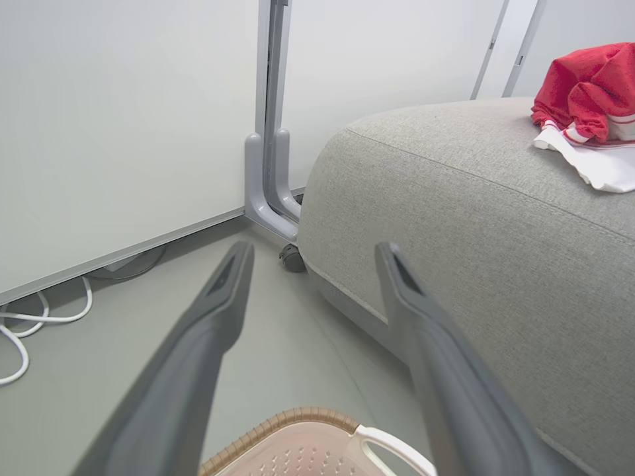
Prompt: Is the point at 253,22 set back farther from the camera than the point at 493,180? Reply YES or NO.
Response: YES

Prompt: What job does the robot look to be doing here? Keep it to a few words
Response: probably putting laundry in a basket

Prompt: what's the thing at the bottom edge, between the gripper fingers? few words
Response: a pinkish-beige plastic basket

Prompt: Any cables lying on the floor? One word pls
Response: Yes

